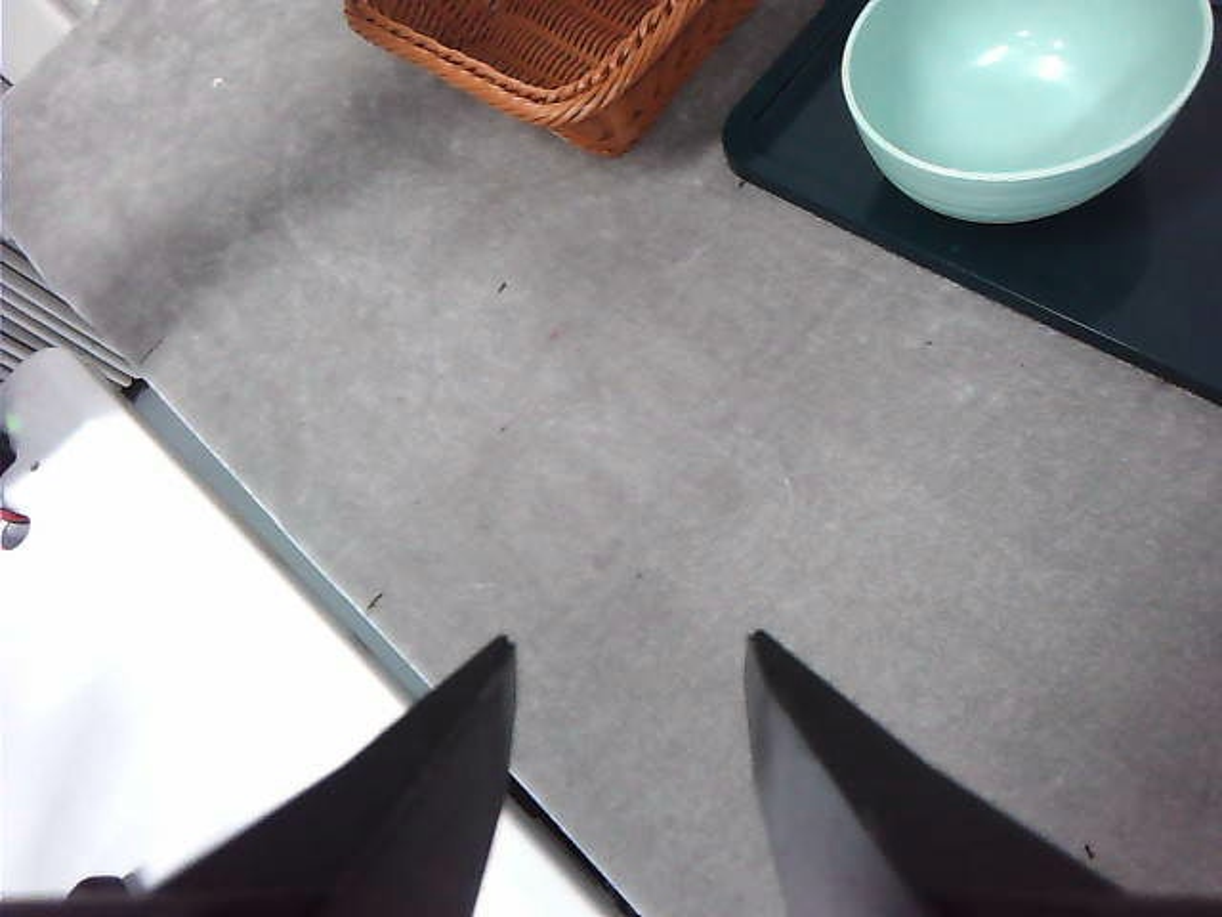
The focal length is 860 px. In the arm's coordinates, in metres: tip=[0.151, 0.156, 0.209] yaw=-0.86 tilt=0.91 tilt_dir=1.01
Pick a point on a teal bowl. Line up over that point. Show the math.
Teal bowl: pixel (999, 109)
Going straight down, the gripper lands at: (829, 805)
Offset right in the image: about 0.099 m
Offset up in the image: about 0.264 m
Image right, in the arm's axes = (cos(yaw), sin(yaw)) = (cos(-0.86), sin(-0.86)) = (0.652, -0.758)
Image up, in the arm's axes = (-sin(yaw), cos(yaw)) = (0.758, 0.652)
Move = offset right * image right + offset up * image up = 0.099 * (0.652, -0.758) + 0.264 * (0.758, 0.652) = (0.265, 0.097) m
Target = tip + move = (0.151, 0.156) + (0.265, 0.097) = (0.416, 0.253) m
Distance to move = sqrt(0.265^2 + 0.097^2) = 0.282 m
Lined up before moving (within 0.02 m)? 0.282 >= 0.02, so no
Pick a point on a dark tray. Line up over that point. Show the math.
Dark tray: pixel (1121, 272)
Going straight down, the gripper lands at: (829, 805)
Offset right in the image: about 0.126 m
Offset up in the image: about 0.178 m
Image right, in the arm's axes = (cos(yaw), sin(yaw)) = (cos(-0.86), sin(-0.86)) = (0.652, -0.758)
Image up, in the arm's axes = (-sin(yaw), cos(yaw)) = (0.758, 0.652)
Move = offset right * image right + offset up * image up = 0.126 * (0.652, -0.758) + 0.178 * (0.758, 0.652) = (0.217, 0.021) m
Target = tip + move = (0.151, 0.156) + (0.217, 0.021) = (0.368, 0.177) m
Distance to move = sqrt(0.217^2 + 0.021^2) = 0.218 m
Lined up before moving (within 0.02 m)? 0.218 >= 0.02, so no
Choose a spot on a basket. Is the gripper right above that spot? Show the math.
Basket: pixel (634, 67)
Going straight down, the gripper lands at: (829, 805)
Offset right in the image: about -0.040 m
Offset up in the image: about 0.279 m
Image right, in the arm's axes = (cos(yaw), sin(yaw)) = (cos(-0.86), sin(-0.86)) = (0.652, -0.758)
Image up, in the arm's axes = (-sin(yaw), cos(yaw)) = (0.758, 0.652)
Move = offset right * image right + offset up * image up = -0.040 * (0.652, -0.758) + 0.279 * (0.758, 0.652) = (0.185, 0.212) m
Target = tip + move = (0.151, 0.156) + (0.185, 0.212) = (0.336, 0.368) m
Distance to move = sqrt(0.185^2 + 0.212^2) = 0.281 m
Lined up (within 0.02 m)? 0.281 >= 0.02, so no
